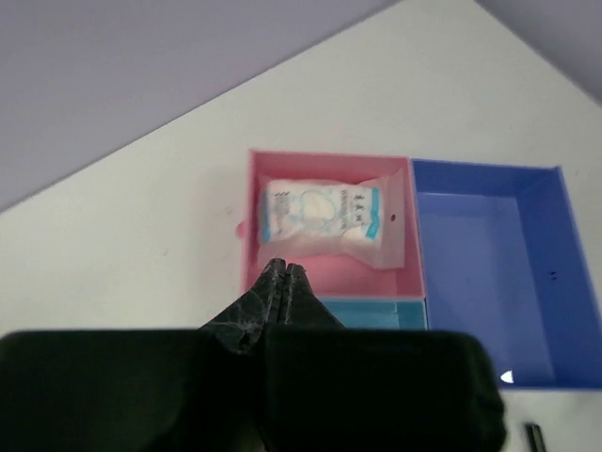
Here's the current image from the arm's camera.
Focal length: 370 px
Question: Straight-line distance, the tray @ column 470, row 283 to pixel column 399, row 302? Give it in m. Leave out the unit.
Answer: 0.127

Question: what is distance of pixel column 399, row 302 to the camera
Give it in m. Leave out the unit.
Answer: 0.337

Question: So how far away from us is the tray @ column 470, row 283 in this picture? Give it in m. Leave out the unit.
Answer: 0.414

